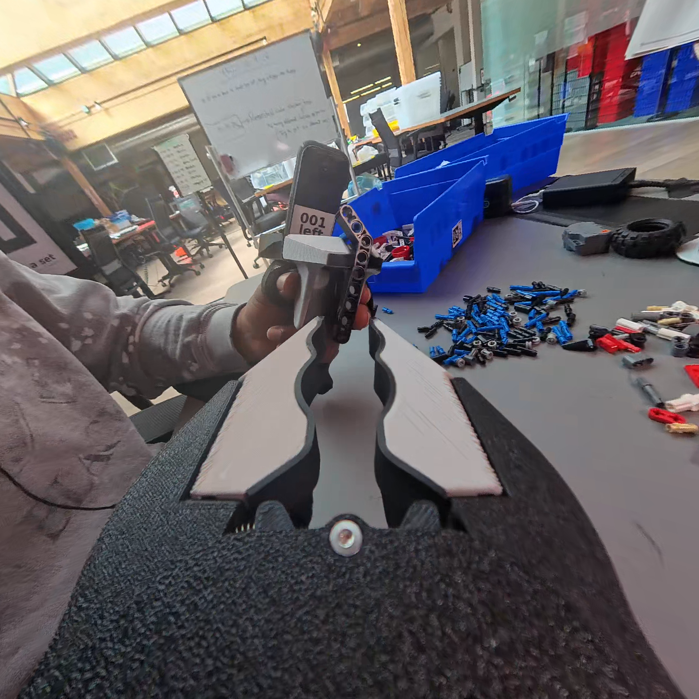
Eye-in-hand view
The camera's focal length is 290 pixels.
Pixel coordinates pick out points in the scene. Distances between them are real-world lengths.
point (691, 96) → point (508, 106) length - 2.38 metres
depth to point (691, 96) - 3.02 metres
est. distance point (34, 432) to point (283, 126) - 2.51 metres
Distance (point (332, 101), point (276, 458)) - 2.69 metres
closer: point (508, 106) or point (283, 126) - Point (283, 126)
